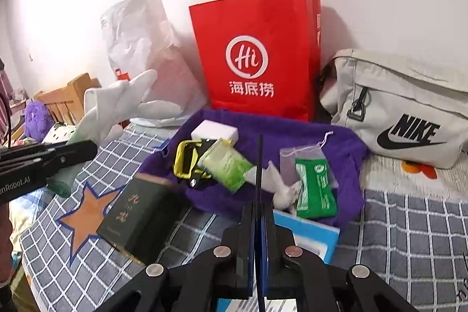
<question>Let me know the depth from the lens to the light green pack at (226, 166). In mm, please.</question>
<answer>321 millimeters.</answer>
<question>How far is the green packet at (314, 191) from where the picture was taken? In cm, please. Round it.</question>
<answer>30 centimeters.</answer>
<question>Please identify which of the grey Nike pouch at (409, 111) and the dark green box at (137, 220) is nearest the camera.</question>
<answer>The dark green box.</answer>
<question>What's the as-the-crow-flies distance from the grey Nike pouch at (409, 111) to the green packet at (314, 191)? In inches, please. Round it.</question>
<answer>8 inches.</answer>
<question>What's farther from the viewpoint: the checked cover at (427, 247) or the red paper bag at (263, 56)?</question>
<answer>The red paper bag.</answer>
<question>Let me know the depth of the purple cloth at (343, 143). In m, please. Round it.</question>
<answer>0.36 meters.</answer>
